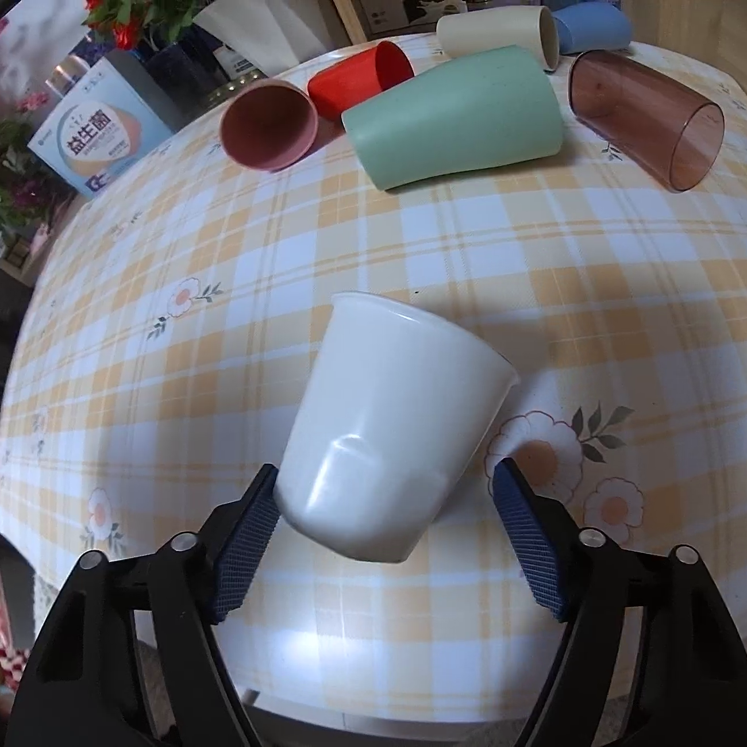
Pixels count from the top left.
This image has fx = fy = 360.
Is the white cup near (391, 425) small enough across to fit a 7 cm opening? (Y/N) -> Y
Which has the larger distance to the camera, the checked tablecloth near (592, 276) or the white cup near (391, 425)? -> checked tablecloth
